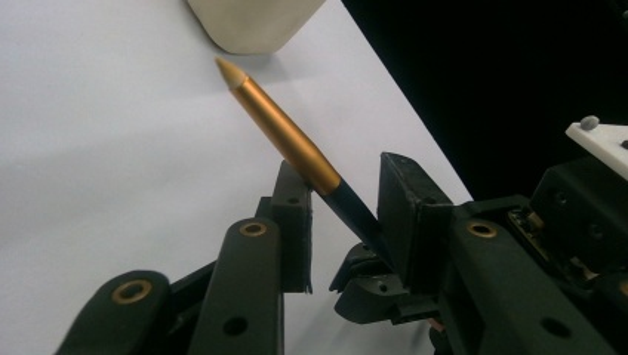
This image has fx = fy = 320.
- Which has more distance from the camera: the pen at (295, 144) or the cup at (255, 22)?
- I think the cup.
- I want to know how far point (394, 169) is from the camera. I need it in centimeters.
- About 9.4 cm.
- Depth reading at point (333, 120), in centimeters?
- Roughly 32.3 cm.
- Taking 25 cm as the threshold, is point (113, 56) beyond it from the camera?
- Nope.
- Which one's further back, point (304, 147) or point (314, 323)?
- Point (314, 323) is farther.
- Which is closest to the camera between point (385, 312) and point (458, 258)?
- Point (458, 258) is closer.
- what's the real distance the cup at (255, 22) to point (113, 56)
I need it in centimeters.
- It's about 9.5 cm.
